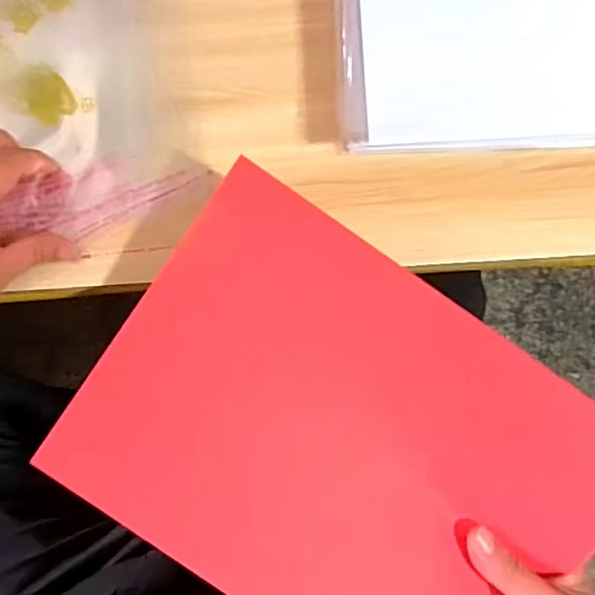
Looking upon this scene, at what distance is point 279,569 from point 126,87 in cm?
32.2

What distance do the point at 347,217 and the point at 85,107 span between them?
0.619 feet

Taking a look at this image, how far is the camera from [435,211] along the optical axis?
0.390m

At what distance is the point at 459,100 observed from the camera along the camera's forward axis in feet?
1.393

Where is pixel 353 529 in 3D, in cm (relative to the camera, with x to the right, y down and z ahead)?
(3.0, 14.0, 36.3)

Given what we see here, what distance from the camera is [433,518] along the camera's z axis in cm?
37.1

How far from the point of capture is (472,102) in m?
0.425

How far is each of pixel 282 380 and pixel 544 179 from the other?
8.19 inches

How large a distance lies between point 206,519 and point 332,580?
0.083 metres

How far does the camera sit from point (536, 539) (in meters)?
0.373

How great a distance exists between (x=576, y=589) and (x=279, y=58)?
37.2cm

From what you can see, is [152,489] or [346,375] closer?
[152,489]

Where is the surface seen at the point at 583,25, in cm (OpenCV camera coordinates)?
(17.1, -17.0, 41.0)

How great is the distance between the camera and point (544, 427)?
0.366 m

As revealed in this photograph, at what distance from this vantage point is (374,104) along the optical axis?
41.2cm

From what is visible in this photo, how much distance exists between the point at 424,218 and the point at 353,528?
195 mm

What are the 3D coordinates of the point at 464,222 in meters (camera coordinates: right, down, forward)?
(0.098, -0.046, 0.391)

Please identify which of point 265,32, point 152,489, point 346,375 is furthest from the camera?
point 265,32

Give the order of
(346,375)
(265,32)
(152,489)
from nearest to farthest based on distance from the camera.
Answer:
(152,489), (346,375), (265,32)

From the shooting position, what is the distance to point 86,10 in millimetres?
385

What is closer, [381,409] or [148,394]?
[148,394]

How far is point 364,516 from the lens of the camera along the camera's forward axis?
1.198 feet
